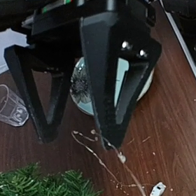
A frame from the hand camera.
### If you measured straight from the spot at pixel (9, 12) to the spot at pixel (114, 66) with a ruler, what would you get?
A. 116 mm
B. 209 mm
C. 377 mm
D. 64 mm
D

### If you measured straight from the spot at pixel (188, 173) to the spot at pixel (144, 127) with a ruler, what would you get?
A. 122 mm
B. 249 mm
A

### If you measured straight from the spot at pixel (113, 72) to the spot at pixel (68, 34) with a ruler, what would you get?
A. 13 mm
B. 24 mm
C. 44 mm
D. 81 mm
C

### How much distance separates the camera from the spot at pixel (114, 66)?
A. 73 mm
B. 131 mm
B

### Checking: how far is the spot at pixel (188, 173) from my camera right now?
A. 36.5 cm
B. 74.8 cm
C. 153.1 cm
A

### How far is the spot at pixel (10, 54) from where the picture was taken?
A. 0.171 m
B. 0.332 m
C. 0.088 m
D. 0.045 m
A

